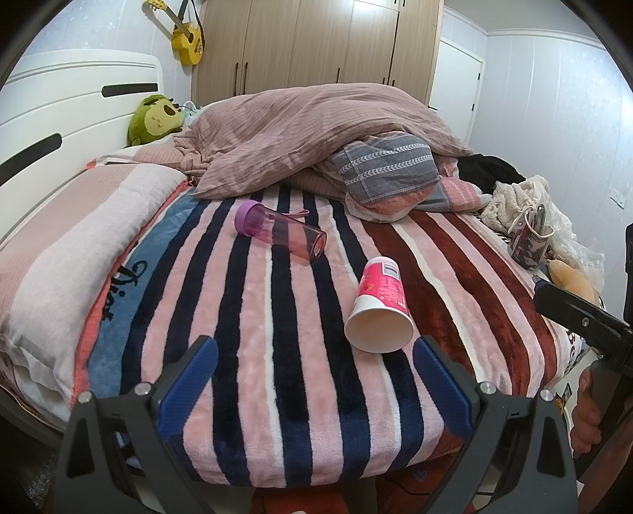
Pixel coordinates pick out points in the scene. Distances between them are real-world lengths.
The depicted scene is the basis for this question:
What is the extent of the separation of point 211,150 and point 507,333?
35.43 inches

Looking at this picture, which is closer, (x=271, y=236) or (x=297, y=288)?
(x=297, y=288)

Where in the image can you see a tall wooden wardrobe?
(316,43)

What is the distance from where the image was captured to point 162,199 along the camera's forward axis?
482mm

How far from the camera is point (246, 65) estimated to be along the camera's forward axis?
1423 millimetres

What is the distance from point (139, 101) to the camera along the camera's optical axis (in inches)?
28.38

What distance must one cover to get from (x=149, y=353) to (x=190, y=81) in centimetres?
223.0

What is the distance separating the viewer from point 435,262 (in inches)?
17.62

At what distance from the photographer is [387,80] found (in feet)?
5.188

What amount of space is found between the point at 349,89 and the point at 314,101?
0.137m

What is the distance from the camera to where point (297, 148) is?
0.567m

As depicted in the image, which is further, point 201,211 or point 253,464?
point 201,211

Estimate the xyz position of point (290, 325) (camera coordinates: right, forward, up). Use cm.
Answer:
(-3.2, 30.8, -7.6)

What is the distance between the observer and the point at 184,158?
61.8 centimetres

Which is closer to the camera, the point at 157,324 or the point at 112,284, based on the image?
the point at 157,324

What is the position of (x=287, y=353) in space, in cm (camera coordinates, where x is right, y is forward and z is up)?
(-3.4, 27.7, -10.3)

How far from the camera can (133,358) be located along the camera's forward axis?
0.226m

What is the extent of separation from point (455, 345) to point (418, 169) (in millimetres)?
406
